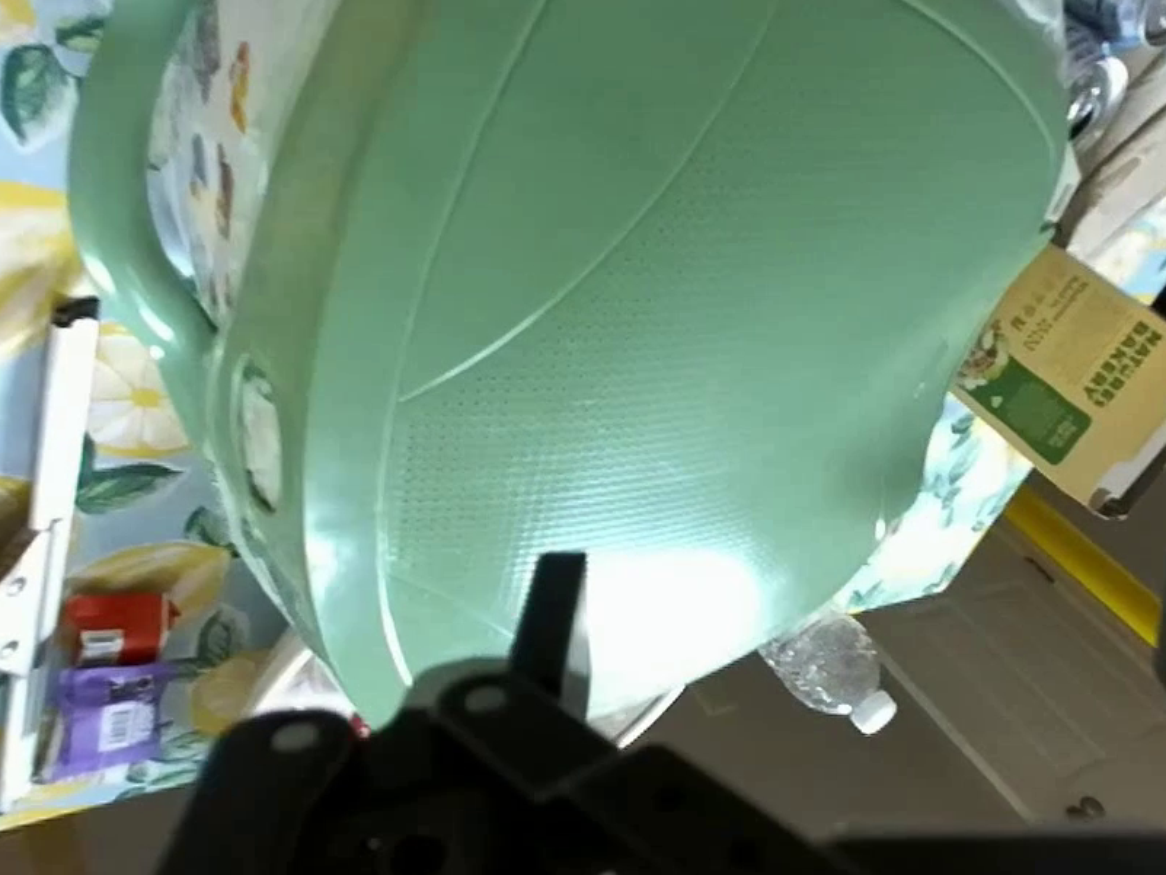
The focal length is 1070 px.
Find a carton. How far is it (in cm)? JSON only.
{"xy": [1088, 377], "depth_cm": 76.5}
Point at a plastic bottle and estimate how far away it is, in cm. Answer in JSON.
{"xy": [831, 668], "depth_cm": 64.9}
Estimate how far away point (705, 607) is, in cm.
34.2
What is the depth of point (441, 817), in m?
0.113
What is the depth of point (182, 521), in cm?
50.6
